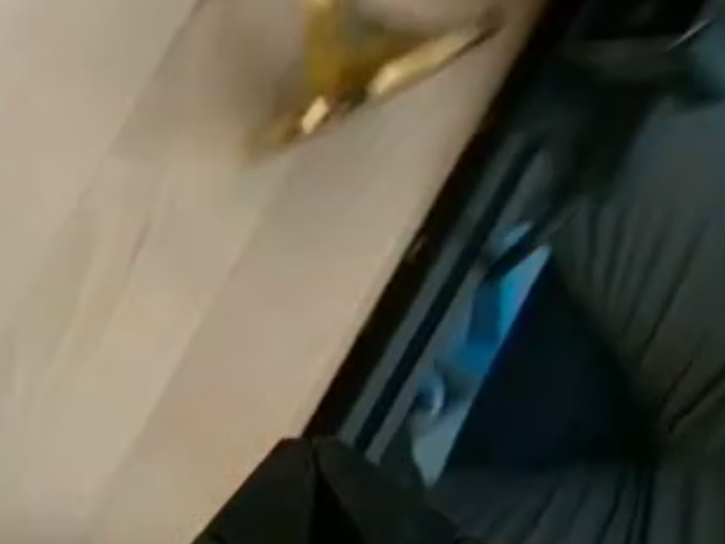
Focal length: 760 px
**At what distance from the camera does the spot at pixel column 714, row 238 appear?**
27.5 inches

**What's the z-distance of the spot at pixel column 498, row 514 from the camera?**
27.4 inches

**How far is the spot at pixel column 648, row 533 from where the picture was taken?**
27.1 inches

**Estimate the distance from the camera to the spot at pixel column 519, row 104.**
10.4 inches

